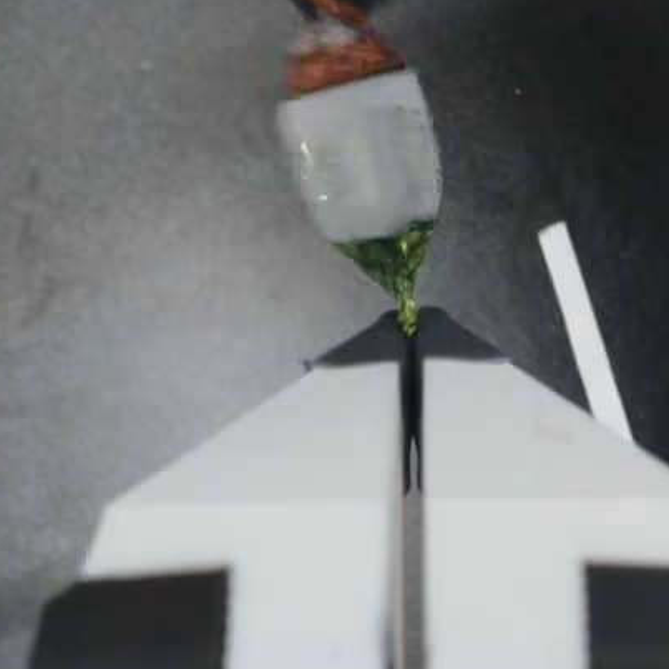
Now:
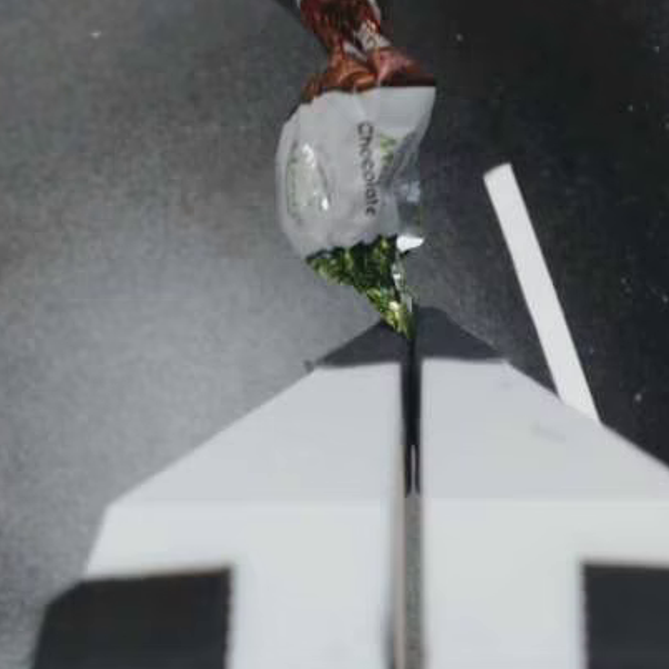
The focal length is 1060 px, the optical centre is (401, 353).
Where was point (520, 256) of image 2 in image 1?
[572, 317]
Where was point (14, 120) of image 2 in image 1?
[62, 148]
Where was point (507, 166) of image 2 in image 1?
[561, 225]
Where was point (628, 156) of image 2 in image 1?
out of view
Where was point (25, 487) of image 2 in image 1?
[72, 517]
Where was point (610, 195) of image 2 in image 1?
[665, 261]
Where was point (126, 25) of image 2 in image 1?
[178, 57]
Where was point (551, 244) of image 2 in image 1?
[605, 308]
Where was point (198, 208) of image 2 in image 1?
[248, 249]
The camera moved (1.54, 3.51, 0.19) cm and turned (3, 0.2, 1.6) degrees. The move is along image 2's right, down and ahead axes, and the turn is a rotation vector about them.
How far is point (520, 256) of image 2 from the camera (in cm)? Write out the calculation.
Match in image 1: (572, 317)
Lens distortion: small
Corrected for the turn = (572, 317) rotated by (-3, -0.2, -1.6) degrees = (568, 368)
Parallax in y = 368 - 256 = 112 px
Pixels from centre = 368 - 353 = 15 px
Depth = (focal length · move down - pixels from centre · move ahead) / parallax = (1060 · 3.51 - 15 · 0.19) / 112 = (3720.6 - 2.85) / 112 = 3717.75 / 112 = 33.2 cm
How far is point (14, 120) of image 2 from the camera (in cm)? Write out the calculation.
Match in image 1: (62, 148)
Lens distortion: small
Corrected for the turn = (62, 148) rotated by (-3, -0.2, -1.6) degrees = (56, 214)
Parallax in y = 214 - 120 = 94 px
Pixels from centre = 214 - 353 = -139 px
Depth = (focal length · move down - pixels from centre · move ahead) / parallax = (1060 · 3.51 - (-139) · 0.19) / 94 = (3720.6 - (-26.41)) / 94 = 3747.01 / 94 = 39.9 cm
